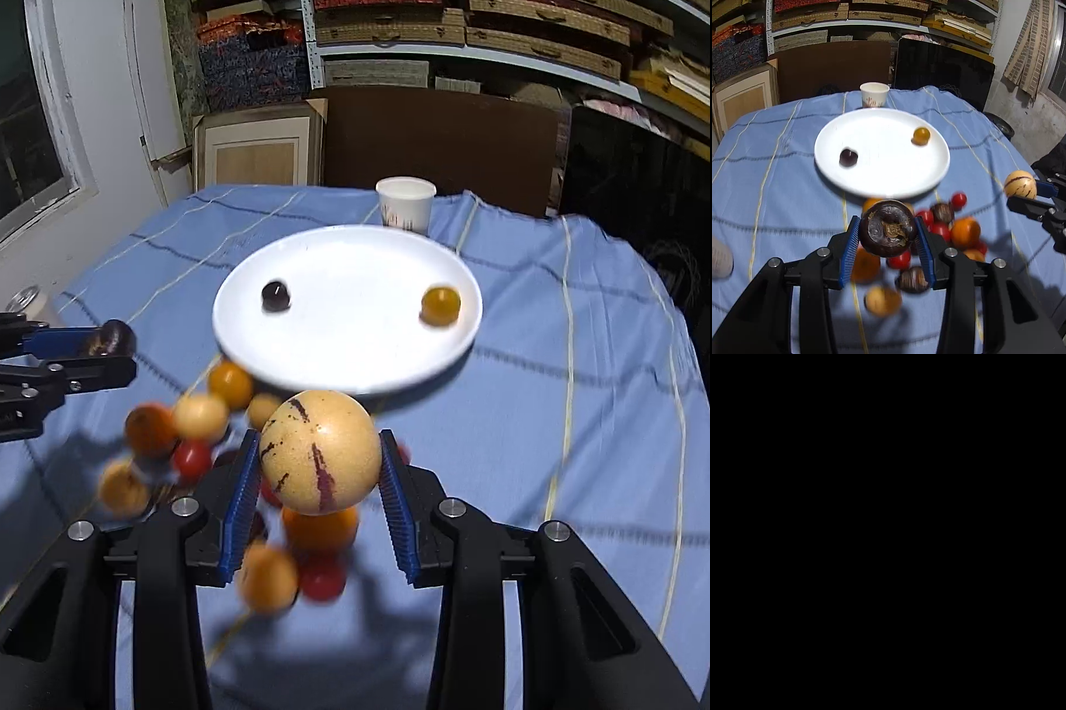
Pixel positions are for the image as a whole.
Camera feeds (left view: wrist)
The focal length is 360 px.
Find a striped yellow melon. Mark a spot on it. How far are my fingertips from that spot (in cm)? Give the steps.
Where the fingertips would meet: pixel (323, 447), depth: about 12.9 cm
Striped yellow melon: pixel (321, 451), depth: about 9.7 cm
Ahead = object depth - fingertip depth = 9.7 - 12.9 = -3.2 cm
Right of the fingertips: about -0.1 cm
Down from the fingertips: about -0.8 cm
Total distance = sqrt(ahead^2 + right^2 + down^2) = sqrt((-3.2)^2 + (-0.1)^2 + (-0.8)^2) = 3.3 cm
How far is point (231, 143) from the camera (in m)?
1.304
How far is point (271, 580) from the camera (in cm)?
16.4
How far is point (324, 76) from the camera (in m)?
1.073
